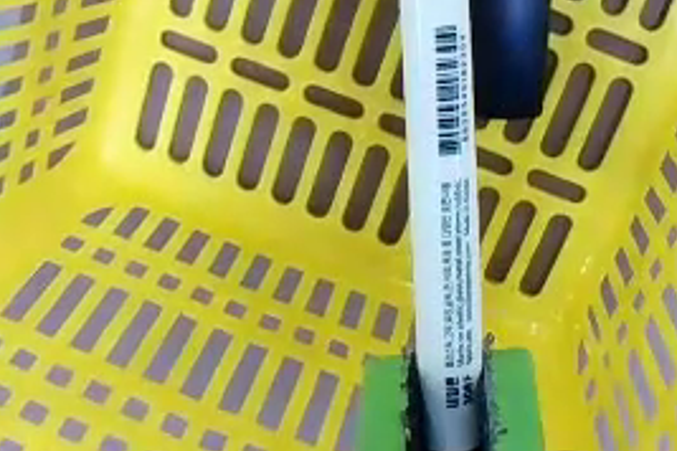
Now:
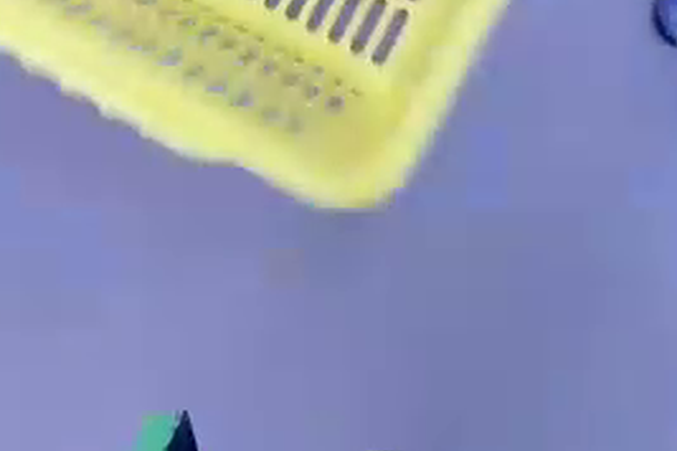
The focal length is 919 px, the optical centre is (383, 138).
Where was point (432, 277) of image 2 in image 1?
out of view
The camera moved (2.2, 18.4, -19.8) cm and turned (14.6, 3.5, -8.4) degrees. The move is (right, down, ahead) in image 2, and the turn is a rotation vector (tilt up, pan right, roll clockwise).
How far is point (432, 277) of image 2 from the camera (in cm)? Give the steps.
Match in image 1: out of view, so can't triangulate
Depth ≈ 51.3 cm
